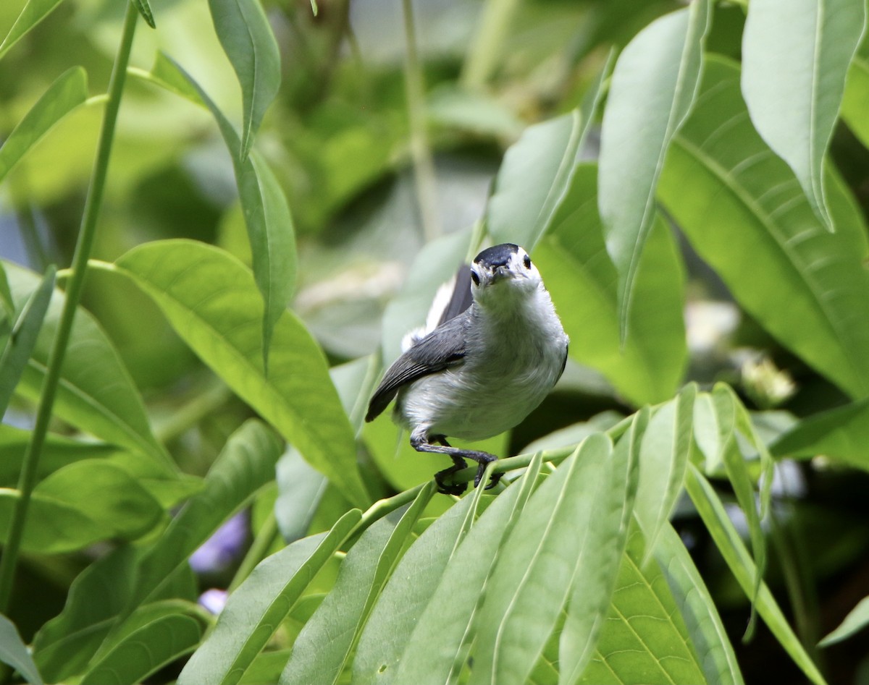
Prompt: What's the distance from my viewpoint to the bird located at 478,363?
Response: 35.6 cm.

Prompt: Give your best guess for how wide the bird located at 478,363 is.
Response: 3.5 cm.

